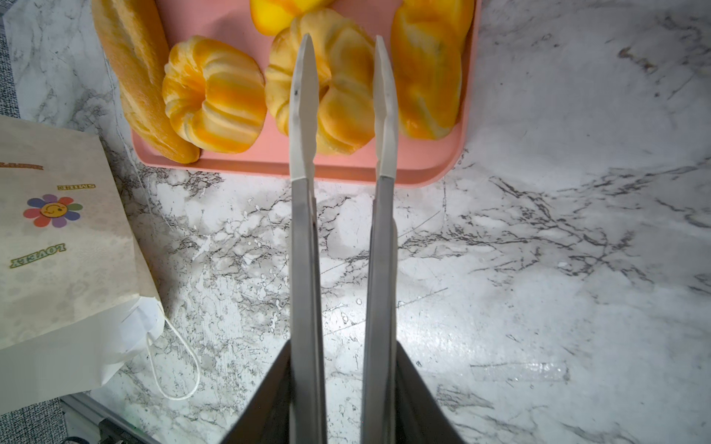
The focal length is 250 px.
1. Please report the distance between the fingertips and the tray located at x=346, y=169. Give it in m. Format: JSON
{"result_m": 0.140}
